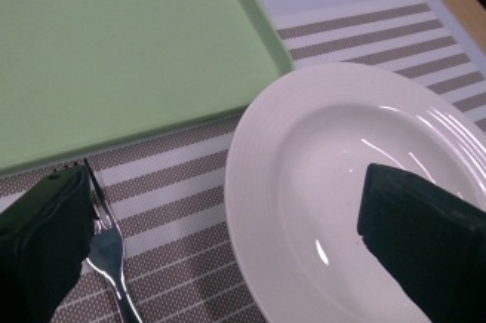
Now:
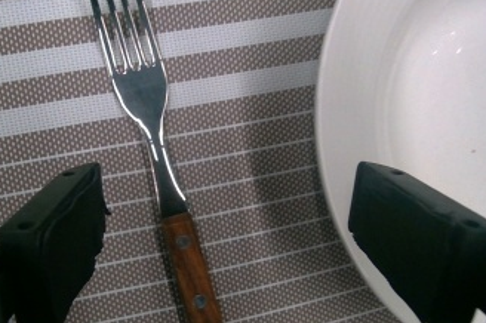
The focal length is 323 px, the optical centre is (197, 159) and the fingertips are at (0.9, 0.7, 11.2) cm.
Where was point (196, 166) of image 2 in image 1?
[155, 301]
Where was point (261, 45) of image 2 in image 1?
[188, 197]
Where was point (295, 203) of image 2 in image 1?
[242, 315]
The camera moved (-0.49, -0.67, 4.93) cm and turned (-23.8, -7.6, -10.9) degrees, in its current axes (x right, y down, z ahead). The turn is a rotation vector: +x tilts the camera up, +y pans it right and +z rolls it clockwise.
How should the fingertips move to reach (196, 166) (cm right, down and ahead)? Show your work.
Same point in image 1: (155, 301)
Lens distortion: small
Without the rotation = (155, 301) rotated by (23.8, 7.6, 10.9) degrees = (189, 153)
Disparity in y = 153 − 166 = -13 px
Pixels from centre = 153 − 159 = -6 px
Depth = (focal length × move down − pixels from centre × move ahead) / disparity = (323 × (-0.67) − (-6) × 4.93) / (-13) = (-216.41 − (-29.58)) / (-13) = -186.83 / (-13) = 14.4 cm
Right of the camera = (x − centre x) × depth / focal length = (196 − 197) × 14.4 / 323 = 0.0 cm
Down from the camera = (y − centre y) × depth / focal length = (166 − 159) × 14.4 / 323 = 0.3 cm
Offset = (right, down, depth) − fingertips = (0.0, 0.3, 14.4) − (0.9, 0.7, 11.2) = (-0.9, -0.4, 3.2) cm
Would closing now pinch that exact spot? no
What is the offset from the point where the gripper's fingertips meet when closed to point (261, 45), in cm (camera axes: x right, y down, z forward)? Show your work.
Same point in image 1: (188, 197)
Lens distortion: small
Without the rotation = (188, 197) rotated by (23.8, 7.6, 10.9) degrees = (238, 62)
Disparity in x = 238 − 261 = -23 px
Pixels from centre = 238 − 197 = 41 px
Depth = (focal length × move right − pixels from centre × move ahead) / disparity = (323 × (-0.49) − 41 × 4.93) / (-23) = (-158.27 − 202.13) / (-23) = -360.4 / (-23) = 15.7 cm
Right of the camera = (x − centre x) × depth / focal length = (261 − 197) × 15.7 / 323 = 3.1 cm
Down from the camera = (y − centre y) × depth / focal length = (45 − 159) × 15.7 / 323 = -5.5 cm
Offset = (right, down, depth) − fingertips = (3.1, -5.5, 15.7) − (0.9, 0.7, 11.2) = (2.2, -6.2, 4.5) cm
Would closing now pinch that exact spot? no
